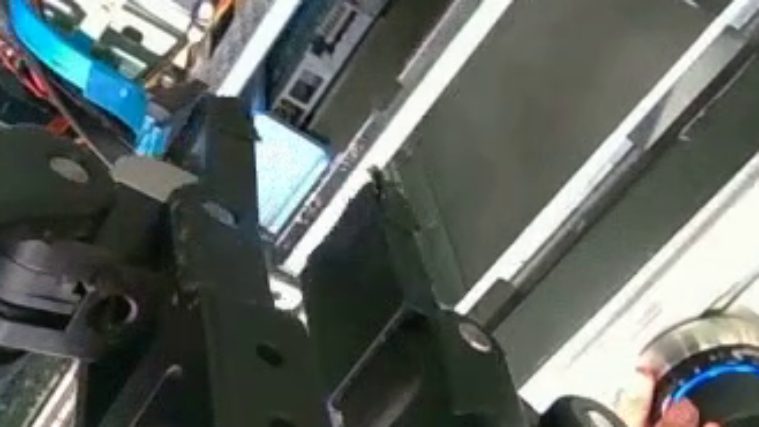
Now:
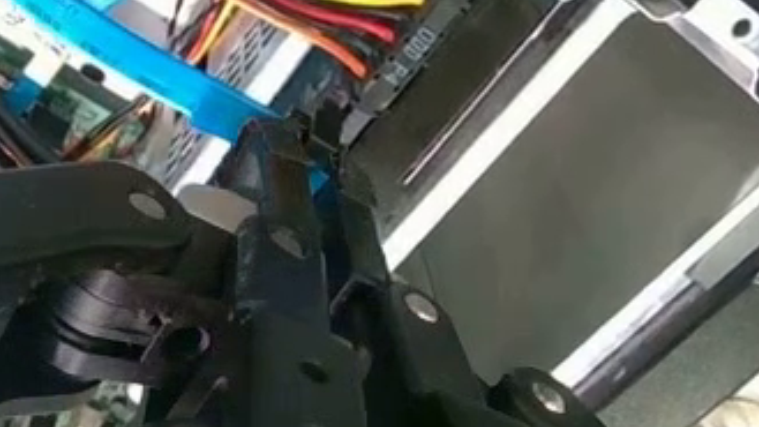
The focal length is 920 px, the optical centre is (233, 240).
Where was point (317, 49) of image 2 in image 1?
out of view
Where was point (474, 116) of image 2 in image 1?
[452, 19]
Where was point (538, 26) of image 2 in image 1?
out of view
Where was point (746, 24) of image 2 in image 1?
out of view
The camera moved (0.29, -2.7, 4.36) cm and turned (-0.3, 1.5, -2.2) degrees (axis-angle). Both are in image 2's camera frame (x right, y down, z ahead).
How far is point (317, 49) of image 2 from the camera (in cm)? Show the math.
In image 1: out of view, so can't triangulate
Depth by eye ≈ 16.5 cm
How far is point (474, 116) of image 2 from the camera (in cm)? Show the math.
In image 1: (452, 19)
Lens distortion: small
Without the rotation = (452, 19) rotated by (0.3, -1.5, 2.2) degrees = (435, 23)
Parallax in y = 23 - 116 = -93 px
Pixels from centre = 23 - 240 = -217 px
Depth = (focal length × move down - pixels from centre × move ahead) / parallax = (920 × (-2.7) - (-217) × 4.36) / (-93) = (-2484 - (-946.12)) / (-93) = -1537.88 / (-93) = 16.5 cm
